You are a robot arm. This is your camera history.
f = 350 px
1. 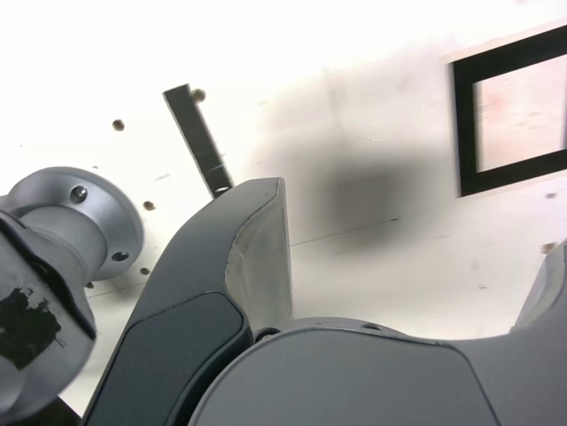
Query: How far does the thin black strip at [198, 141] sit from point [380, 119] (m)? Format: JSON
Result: {"estimate_m": 0.133}
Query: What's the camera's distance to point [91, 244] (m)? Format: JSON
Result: {"estimate_m": 0.260}
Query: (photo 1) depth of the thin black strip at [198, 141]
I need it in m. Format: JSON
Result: {"estimate_m": 0.256}
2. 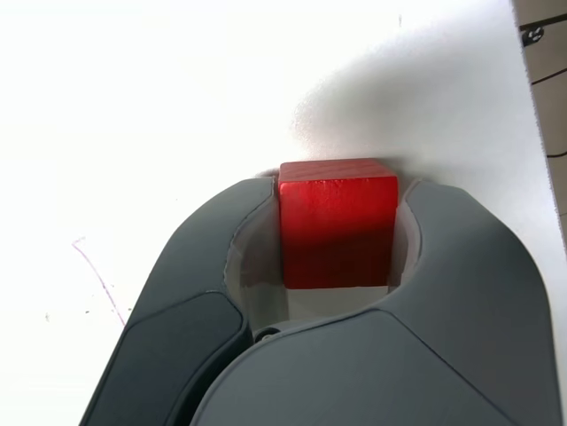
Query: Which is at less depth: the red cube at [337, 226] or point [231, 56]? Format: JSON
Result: {"estimate": "red cube at [337, 226]"}
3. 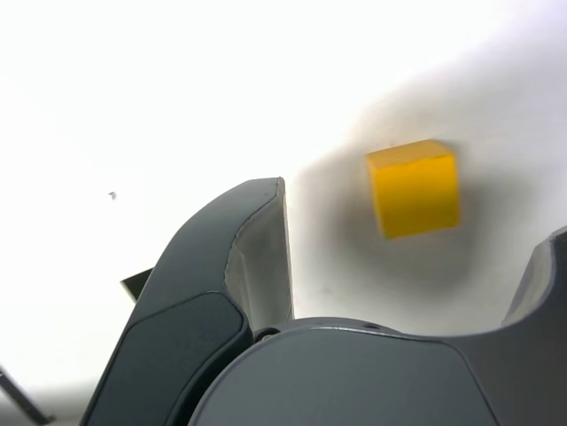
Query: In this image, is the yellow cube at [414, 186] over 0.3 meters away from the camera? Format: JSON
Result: {"estimate": false}
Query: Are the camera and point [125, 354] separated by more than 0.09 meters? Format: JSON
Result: {"estimate": false}
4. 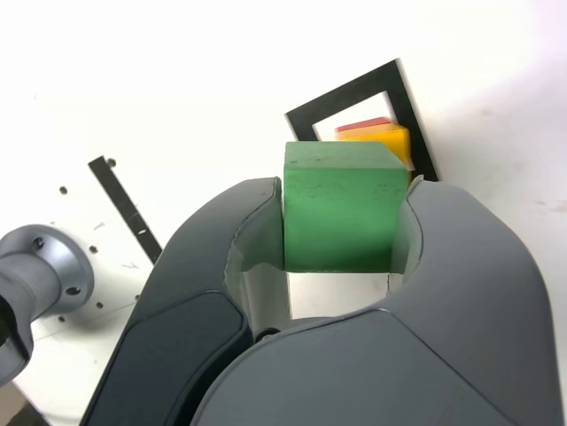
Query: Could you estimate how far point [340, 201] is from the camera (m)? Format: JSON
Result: {"estimate_m": 0.106}
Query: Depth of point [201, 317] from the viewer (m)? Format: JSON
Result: {"estimate_m": 0.071}
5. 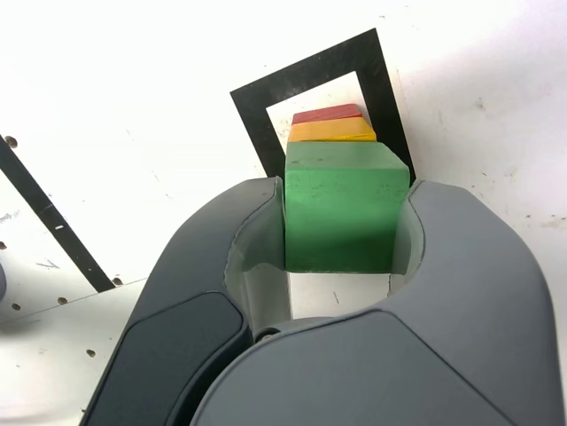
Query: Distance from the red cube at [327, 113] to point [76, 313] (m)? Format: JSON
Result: {"estimate_m": 0.296}
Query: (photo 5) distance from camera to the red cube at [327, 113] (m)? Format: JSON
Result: {"estimate_m": 0.206}
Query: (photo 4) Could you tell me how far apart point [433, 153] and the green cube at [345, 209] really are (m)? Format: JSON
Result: {"estimate_m": 0.215}
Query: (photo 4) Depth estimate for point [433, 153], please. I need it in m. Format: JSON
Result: {"estimate_m": 0.286}
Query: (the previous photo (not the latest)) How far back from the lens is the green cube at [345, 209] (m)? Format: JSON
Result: {"estimate_m": 0.106}
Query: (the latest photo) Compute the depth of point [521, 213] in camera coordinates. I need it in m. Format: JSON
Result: {"estimate_m": 0.246}
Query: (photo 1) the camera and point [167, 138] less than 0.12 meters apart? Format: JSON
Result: {"estimate": false}
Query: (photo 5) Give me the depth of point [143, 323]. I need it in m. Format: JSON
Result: {"estimate_m": 0.071}
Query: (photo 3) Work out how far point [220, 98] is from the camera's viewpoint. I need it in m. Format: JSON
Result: {"estimate_m": 0.211}
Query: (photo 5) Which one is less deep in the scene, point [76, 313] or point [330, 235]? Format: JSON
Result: {"estimate": "point [330, 235]"}
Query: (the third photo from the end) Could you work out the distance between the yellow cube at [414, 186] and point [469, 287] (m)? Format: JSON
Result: {"estimate_m": 0.106}
